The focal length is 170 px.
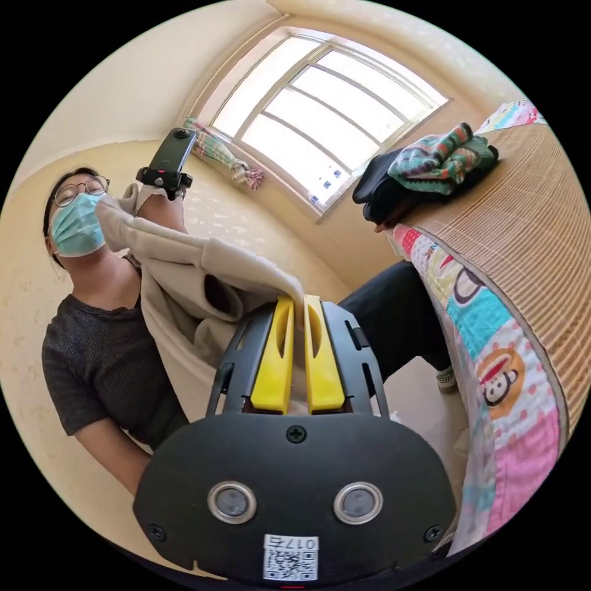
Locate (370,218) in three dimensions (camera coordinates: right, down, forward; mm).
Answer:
(435, -484, 871)

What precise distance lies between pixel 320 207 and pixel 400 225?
1316 mm

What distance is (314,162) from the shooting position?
5.308 feet

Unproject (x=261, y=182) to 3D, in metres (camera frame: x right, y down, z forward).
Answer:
(-0.419, -1.505, 1.846)

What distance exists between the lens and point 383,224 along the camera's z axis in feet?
2.726

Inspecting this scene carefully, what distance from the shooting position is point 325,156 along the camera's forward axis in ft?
5.055

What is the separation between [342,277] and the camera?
2106 millimetres

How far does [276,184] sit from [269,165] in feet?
0.995

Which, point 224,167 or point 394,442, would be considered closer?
point 394,442

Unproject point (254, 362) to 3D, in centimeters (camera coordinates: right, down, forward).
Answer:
(-1.9, 2.7, 7.5)

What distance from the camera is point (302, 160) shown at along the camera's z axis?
5.397 ft

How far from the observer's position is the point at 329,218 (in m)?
1.773

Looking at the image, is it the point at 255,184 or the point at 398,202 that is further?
the point at 255,184

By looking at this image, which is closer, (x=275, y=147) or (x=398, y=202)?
(x=398, y=202)

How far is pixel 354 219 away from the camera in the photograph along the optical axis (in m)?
1.641

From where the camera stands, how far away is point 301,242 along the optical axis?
2.093 meters

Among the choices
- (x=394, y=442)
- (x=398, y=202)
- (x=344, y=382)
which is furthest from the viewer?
(x=398, y=202)

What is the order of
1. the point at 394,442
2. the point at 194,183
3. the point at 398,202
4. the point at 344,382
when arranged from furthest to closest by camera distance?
the point at 194,183 > the point at 398,202 > the point at 344,382 > the point at 394,442

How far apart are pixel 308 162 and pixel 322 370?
2.293m

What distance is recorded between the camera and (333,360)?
2.98 inches

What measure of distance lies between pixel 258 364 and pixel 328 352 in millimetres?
33

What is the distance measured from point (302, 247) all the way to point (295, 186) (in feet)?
2.428

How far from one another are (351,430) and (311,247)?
216.4 centimetres
